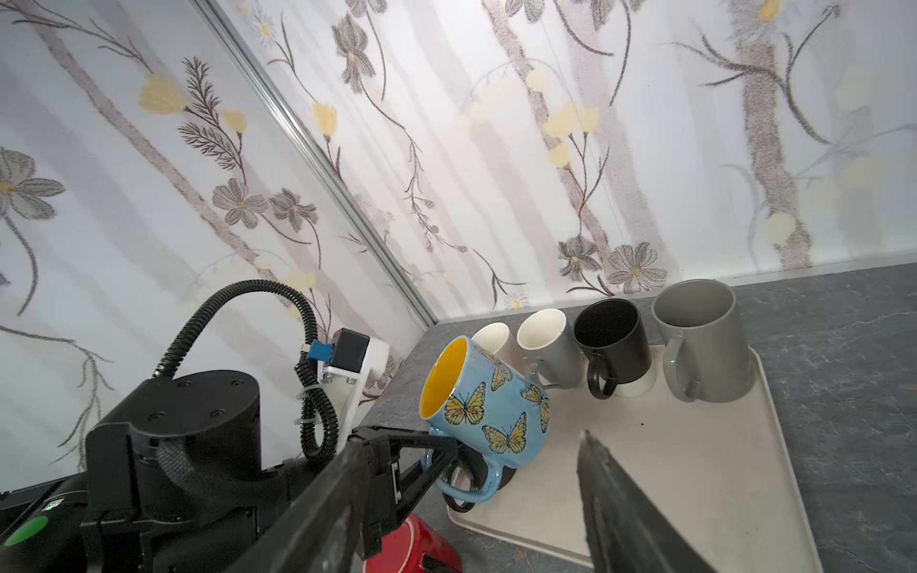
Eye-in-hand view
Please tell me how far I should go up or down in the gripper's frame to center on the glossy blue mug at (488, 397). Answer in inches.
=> 5.2 in down.
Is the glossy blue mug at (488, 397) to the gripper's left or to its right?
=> Right.
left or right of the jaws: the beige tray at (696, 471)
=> Right.
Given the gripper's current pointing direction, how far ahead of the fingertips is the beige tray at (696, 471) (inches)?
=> Roughly 6.2 in.
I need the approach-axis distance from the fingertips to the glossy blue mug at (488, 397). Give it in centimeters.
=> Roughly 15.4 cm.
